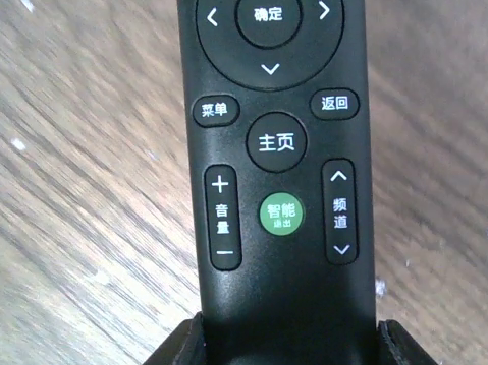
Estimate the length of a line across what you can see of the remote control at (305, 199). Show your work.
Actual size ≈ 3.6 cm
Edge pixels: (193, 204), (370, 197)
Size in the image = sqrt((370 - 193)^2 + (204 - 197)^2) = 177 px
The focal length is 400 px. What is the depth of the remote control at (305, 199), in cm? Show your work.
Depth = focal length * actual size / size in the image = 400 * 3.6 / 177 = 8.1 cm
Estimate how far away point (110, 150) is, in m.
0.17
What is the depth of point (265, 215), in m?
0.08
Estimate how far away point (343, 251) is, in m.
0.08
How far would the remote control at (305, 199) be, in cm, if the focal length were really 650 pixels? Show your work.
Depth = focal length * actual size / size in the image = 650 * 3.6 / 177 = 13.2 cm
